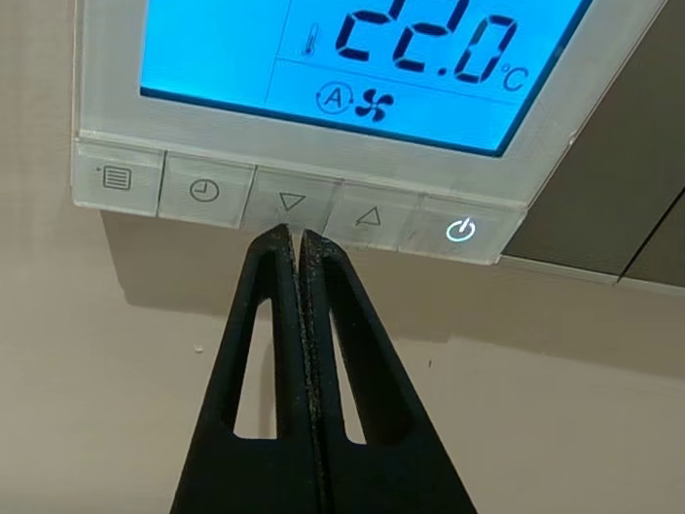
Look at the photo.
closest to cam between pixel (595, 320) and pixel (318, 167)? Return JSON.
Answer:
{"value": "pixel (318, 167)"}
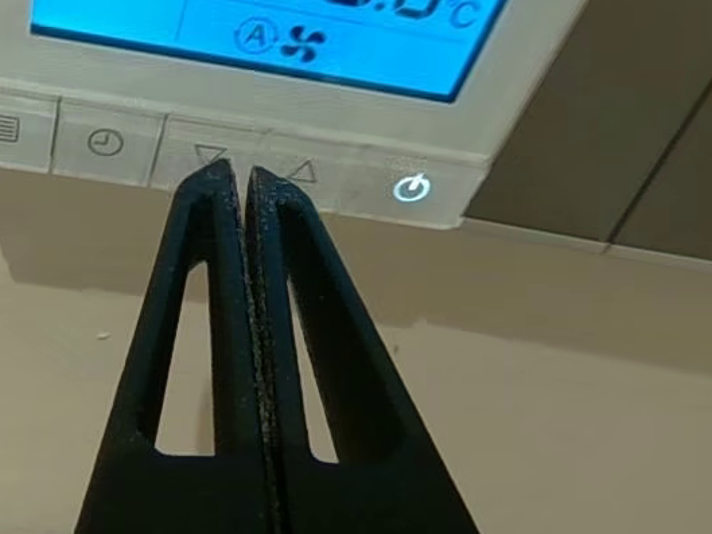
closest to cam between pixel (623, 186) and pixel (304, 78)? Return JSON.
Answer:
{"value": "pixel (304, 78)"}
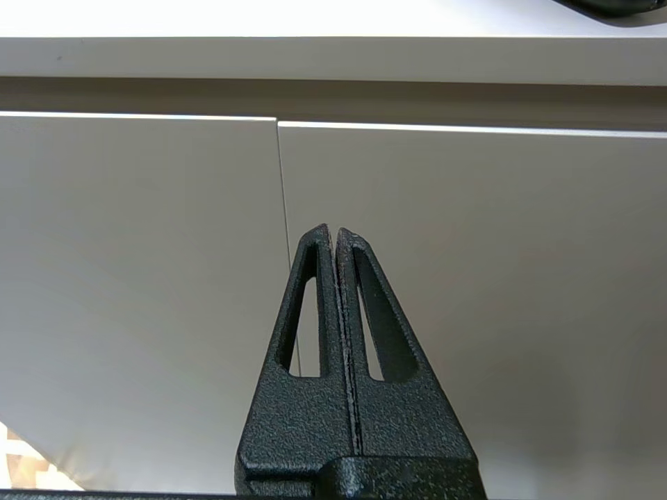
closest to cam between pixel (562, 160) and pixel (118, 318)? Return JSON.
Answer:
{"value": "pixel (562, 160)"}
